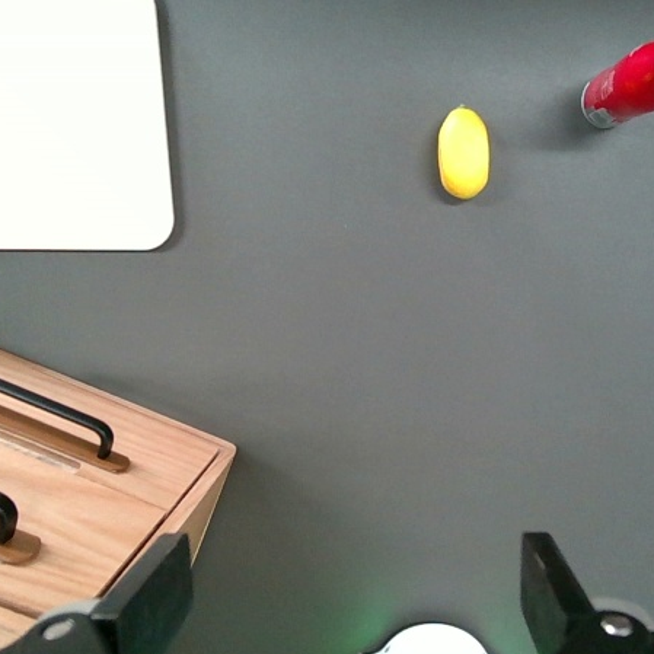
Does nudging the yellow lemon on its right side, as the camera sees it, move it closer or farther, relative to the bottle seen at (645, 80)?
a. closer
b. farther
b. farther
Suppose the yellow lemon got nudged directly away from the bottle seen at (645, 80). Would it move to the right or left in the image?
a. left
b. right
a. left
